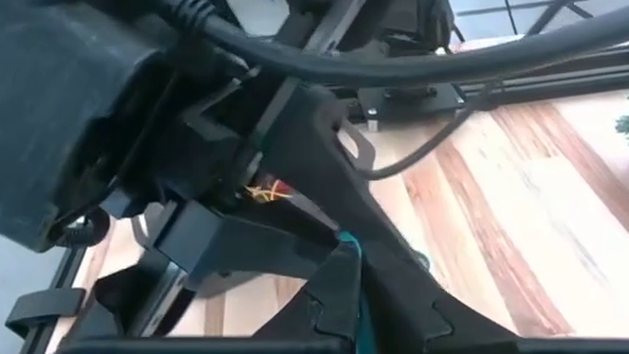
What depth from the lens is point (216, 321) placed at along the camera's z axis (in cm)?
31.6

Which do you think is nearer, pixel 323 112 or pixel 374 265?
pixel 374 265

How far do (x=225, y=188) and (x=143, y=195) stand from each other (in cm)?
2.6

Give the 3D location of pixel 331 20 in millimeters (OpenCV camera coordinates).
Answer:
(6, -50, 129)

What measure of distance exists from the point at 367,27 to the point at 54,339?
1.115ft

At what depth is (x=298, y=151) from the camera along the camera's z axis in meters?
0.124

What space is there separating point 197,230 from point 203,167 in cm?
2.0

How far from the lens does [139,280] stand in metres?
0.145

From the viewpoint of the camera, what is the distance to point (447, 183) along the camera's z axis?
40.4cm

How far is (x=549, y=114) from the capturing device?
1.548ft

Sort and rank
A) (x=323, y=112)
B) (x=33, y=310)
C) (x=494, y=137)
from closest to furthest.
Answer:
(x=323, y=112), (x=33, y=310), (x=494, y=137)

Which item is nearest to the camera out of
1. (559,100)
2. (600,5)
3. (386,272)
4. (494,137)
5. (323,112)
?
(386,272)

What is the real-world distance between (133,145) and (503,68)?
0.336 ft

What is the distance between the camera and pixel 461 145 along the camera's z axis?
44.5 cm

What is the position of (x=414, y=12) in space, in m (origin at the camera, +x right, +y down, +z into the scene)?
(0.098, -0.160, 0.389)

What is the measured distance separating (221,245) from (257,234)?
1.2cm

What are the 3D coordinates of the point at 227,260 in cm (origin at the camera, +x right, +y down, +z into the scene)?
(-2.8, 2.7, 12.8)

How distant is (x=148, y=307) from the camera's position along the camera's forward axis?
14.1 cm

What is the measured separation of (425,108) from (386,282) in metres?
0.418

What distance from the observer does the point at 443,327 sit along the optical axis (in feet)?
0.198

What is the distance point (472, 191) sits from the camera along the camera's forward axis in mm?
393

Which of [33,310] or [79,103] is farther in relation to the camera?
[33,310]
